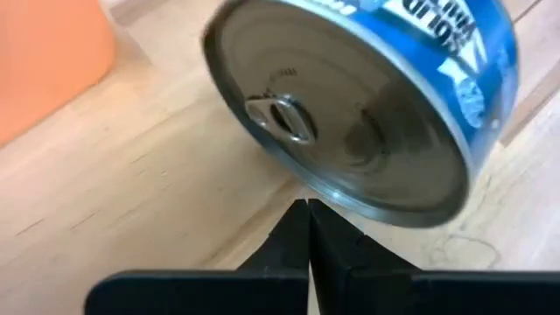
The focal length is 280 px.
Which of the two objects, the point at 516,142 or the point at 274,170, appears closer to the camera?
the point at 274,170

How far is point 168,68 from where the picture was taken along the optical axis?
0.423ft

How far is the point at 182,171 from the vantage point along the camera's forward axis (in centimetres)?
12.0

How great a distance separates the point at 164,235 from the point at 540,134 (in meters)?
0.193

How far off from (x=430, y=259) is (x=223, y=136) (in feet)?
0.352

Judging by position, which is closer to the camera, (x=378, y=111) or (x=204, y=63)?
(x=378, y=111)

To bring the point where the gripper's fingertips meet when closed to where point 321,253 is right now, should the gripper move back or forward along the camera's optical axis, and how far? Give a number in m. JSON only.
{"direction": "back", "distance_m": 0.031}

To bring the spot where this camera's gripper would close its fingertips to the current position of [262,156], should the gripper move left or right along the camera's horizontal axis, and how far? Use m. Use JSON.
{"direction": "left", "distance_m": 0.019}

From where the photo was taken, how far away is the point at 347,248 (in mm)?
67

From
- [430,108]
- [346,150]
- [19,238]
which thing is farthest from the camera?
[19,238]

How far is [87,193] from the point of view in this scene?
113mm

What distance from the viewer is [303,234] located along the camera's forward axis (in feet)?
0.247

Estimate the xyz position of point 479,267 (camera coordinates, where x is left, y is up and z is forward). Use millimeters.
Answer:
(-90, -49, 129)

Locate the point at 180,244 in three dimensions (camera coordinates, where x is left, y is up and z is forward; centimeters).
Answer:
(4.1, -3.4, 11.4)

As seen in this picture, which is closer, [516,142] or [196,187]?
[196,187]

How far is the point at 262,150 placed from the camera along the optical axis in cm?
12.7

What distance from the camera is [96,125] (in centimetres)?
11.9

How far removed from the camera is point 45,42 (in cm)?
8.8

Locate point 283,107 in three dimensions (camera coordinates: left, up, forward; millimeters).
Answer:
(0, 15, 82)

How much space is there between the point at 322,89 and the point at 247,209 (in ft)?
0.228

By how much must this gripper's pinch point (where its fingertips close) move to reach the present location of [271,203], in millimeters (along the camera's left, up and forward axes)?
(15, 0, 13)

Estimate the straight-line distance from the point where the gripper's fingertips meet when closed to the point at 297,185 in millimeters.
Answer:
18

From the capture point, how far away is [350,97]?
0.209 feet

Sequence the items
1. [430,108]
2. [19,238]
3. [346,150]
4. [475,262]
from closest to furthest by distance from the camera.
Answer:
[430,108]
[346,150]
[19,238]
[475,262]

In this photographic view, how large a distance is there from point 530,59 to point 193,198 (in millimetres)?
197

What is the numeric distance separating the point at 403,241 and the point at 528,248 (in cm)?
6.4

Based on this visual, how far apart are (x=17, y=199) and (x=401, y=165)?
0.139m
